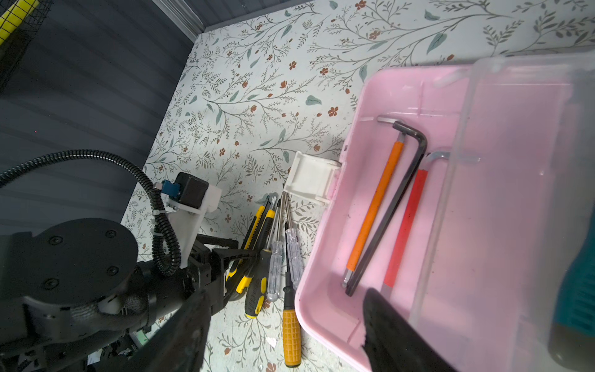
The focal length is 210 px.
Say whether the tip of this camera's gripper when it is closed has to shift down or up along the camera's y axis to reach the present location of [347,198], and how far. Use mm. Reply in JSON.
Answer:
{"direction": "up", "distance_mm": 31}

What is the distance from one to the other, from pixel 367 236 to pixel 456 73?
176 mm

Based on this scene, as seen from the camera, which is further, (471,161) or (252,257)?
(252,257)

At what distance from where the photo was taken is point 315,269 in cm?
22.1

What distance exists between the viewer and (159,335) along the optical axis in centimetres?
6.7

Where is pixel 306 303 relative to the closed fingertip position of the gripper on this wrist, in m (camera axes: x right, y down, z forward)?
(0.021, 0.066, 0.119)

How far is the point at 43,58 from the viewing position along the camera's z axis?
16.95 inches

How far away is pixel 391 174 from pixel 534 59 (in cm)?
13.9

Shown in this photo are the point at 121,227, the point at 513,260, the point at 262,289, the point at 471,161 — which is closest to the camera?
the point at 121,227

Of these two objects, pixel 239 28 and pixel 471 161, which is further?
pixel 239 28

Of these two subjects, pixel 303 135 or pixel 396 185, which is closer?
pixel 396 185

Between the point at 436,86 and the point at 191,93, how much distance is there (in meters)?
0.552

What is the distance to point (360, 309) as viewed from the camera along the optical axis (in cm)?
23.8

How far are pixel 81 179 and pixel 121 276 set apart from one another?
1.806ft

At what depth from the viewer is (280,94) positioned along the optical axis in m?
0.397

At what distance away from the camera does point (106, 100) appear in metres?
0.527

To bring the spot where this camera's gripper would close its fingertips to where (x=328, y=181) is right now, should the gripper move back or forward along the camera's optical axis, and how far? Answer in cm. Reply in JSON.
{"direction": "forward", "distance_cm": 13.9}

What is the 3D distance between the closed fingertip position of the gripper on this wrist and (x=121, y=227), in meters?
0.142

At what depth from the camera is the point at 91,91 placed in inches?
19.72

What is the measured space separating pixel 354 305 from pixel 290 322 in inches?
3.19

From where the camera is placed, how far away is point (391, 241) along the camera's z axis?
0.793ft

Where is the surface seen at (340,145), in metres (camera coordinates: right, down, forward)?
(0.080, -0.050, 0.310)

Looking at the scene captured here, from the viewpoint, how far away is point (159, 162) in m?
0.541

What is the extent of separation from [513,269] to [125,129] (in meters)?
0.780

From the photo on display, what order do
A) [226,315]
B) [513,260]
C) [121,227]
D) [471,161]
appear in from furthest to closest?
[226,315] > [471,161] > [513,260] > [121,227]

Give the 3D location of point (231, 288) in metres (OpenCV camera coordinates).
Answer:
(-0.075, 0.134, 0.279)

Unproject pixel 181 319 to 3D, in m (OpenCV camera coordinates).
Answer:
(-0.038, 0.046, 0.074)
